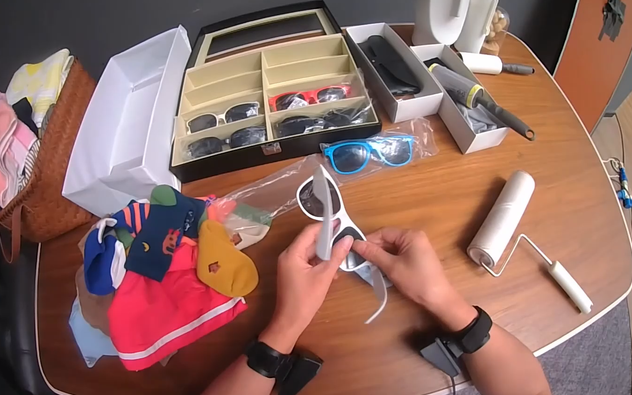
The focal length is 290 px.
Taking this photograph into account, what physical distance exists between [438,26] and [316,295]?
535mm

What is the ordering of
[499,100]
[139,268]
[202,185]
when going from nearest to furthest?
[139,268], [202,185], [499,100]

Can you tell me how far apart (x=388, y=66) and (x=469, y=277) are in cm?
39.9

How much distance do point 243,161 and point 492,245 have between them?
1.754 feet

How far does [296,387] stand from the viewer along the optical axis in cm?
29.4

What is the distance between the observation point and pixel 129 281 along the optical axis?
0.30 meters

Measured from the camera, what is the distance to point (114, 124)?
538 mm

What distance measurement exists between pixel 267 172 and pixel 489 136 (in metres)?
0.36

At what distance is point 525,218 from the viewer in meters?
0.39

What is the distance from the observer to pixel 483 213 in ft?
1.28

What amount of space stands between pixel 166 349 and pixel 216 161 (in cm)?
44.4

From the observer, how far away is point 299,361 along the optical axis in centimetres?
29.9

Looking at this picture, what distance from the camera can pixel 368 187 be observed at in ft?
1.41

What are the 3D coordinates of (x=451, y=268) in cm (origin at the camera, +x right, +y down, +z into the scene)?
(19.2, 9.8, 36.7)

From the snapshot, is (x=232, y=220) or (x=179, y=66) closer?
(x=232, y=220)

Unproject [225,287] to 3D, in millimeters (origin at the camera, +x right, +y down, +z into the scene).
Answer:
(-123, 120, 364)

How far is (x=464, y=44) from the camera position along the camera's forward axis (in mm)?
519

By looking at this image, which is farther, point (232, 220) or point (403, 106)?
point (403, 106)

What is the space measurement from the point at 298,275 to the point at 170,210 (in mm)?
193

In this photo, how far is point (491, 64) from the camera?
49.1cm

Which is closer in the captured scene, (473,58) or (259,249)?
(259,249)

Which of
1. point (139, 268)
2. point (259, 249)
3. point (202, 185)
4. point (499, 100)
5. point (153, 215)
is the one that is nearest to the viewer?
point (139, 268)

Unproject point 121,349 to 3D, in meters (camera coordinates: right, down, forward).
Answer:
(-0.255, 0.193, 0.273)
